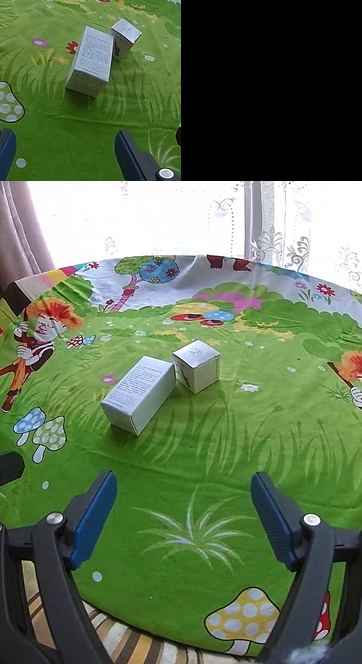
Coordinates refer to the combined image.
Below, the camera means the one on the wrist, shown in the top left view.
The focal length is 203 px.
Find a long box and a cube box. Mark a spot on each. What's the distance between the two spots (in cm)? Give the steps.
Long box: at (91, 63), depth ≈ 23.0 cm
Cube box: at (124, 37), depth ≈ 26.7 cm
Difference in the image plane ≈ 6.5 cm
Depth difference = 26.7 - 23.0 = 3.7 cm
Distance = √(difference in the image plane² + depth difference²) = √(6.5² + 3.7²) = 7.5 cm
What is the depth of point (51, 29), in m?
0.297
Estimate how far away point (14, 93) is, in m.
0.222
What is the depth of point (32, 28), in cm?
28.7
